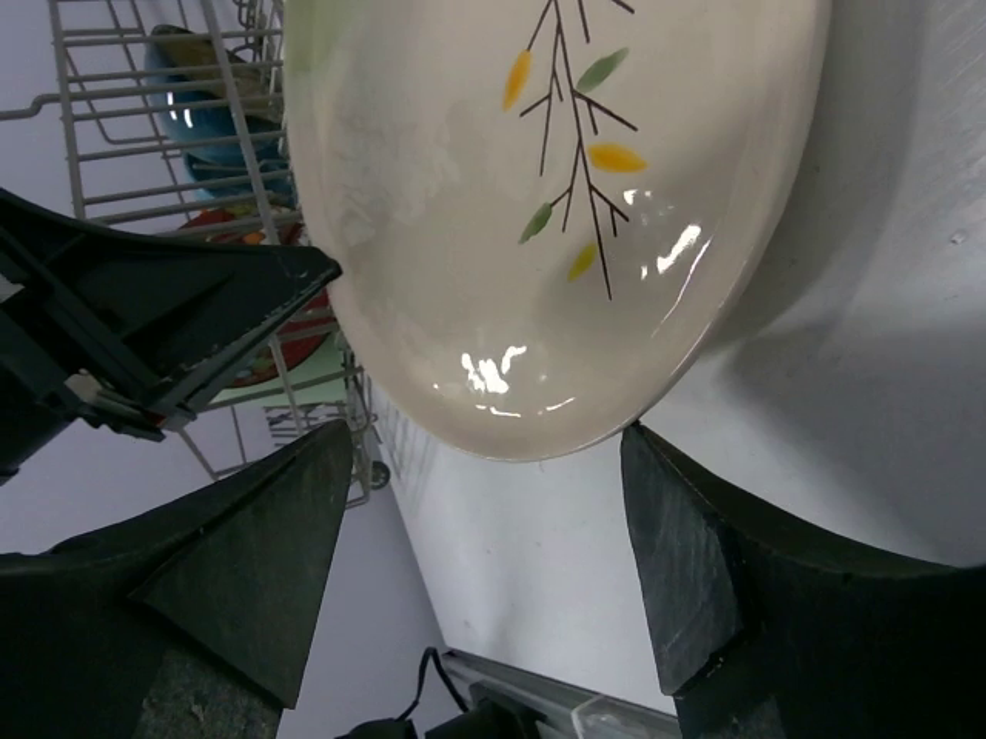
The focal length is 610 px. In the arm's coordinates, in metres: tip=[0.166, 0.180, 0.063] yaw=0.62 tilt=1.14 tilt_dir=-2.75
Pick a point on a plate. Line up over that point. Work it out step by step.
Plate: at (543, 183)
Where the gripper would land: (594, 405)
Gap right in the picture ~ -0.051 m
Gap up in the picture ~ 0.041 m
Picture right, in the arm's axes = (cos(yaw), sin(yaw)) = (cos(0.62), sin(0.62)) = (0.814, 0.581)
Picture up, in the arm's axes = (-sin(yaw), cos(yaw)) = (-0.581, 0.814)
Move = gap right * picture right + gap up * picture up = -0.051 * (0.814, 0.581) + 0.041 * (-0.581, 0.814) = (-0.065, 0.004) m
Goal = tip + move = (0.166, 0.180) + (-0.065, 0.004) = (0.101, 0.184) m
Distance to move = sqrt((-0.065)**2 + 0.004**2) = 0.065 m
Lined up to begin with (within 0.02 m)? 0.065 >= 0.02, so no
